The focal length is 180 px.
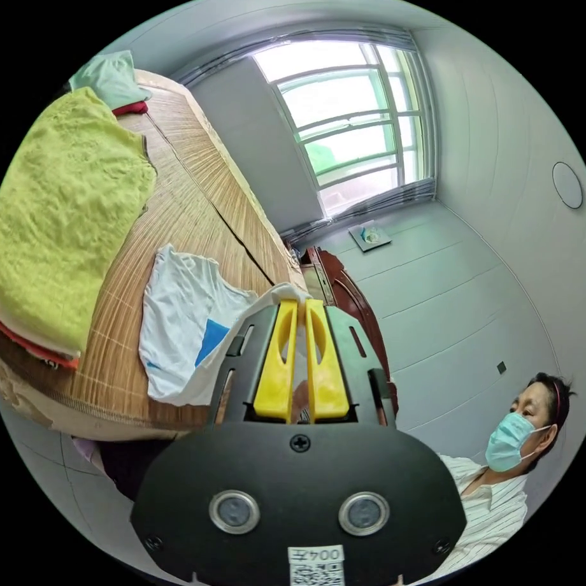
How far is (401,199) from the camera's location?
348.0 cm

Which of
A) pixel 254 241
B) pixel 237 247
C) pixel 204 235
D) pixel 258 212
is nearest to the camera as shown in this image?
pixel 204 235

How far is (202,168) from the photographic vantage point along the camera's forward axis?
37.94 inches

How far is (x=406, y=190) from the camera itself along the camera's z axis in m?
3.325

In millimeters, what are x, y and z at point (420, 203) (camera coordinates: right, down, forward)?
(3160, -2304, 3545)

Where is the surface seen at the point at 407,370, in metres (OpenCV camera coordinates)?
(1.622, 1.080, 2.094)

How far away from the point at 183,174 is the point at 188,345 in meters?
0.862

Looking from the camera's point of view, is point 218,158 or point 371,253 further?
point 371,253

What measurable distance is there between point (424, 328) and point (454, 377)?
34.56 inches

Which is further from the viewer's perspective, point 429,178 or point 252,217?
point 429,178

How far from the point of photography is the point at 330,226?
3959 millimetres

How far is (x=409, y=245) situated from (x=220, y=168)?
3.458 m

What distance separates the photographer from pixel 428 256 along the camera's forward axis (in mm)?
2807

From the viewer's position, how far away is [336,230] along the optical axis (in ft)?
13.271

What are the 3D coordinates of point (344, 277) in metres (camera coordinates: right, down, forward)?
(0.932, -0.289, 3.194)

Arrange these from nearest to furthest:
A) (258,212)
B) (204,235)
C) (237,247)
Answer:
1. (204,235)
2. (237,247)
3. (258,212)

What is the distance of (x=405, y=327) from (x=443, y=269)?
4.609 ft

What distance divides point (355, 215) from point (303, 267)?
185.3 centimetres

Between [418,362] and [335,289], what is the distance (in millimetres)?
1794

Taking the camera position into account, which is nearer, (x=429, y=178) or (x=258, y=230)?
(x=258, y=230)

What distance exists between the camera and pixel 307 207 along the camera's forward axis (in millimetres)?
3649

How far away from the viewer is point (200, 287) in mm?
625

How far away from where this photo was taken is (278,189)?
3.228 meters
